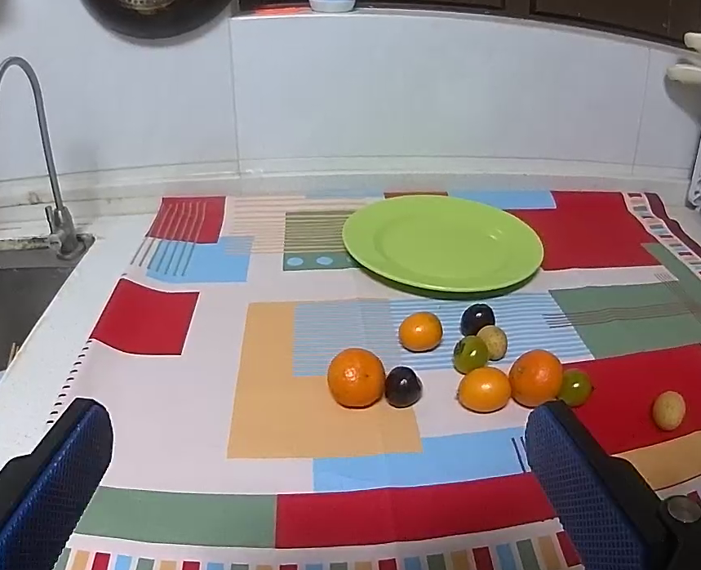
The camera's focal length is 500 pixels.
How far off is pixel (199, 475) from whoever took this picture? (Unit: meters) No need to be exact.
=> 0.29 meters
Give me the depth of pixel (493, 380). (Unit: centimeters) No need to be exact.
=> 34 centimeters
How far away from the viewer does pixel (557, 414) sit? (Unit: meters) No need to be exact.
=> 0.11 meters
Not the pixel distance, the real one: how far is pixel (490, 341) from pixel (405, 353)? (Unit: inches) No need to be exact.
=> 3 inches
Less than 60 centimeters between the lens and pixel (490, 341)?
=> Yes
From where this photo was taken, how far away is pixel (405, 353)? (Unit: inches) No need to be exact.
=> 16 inches
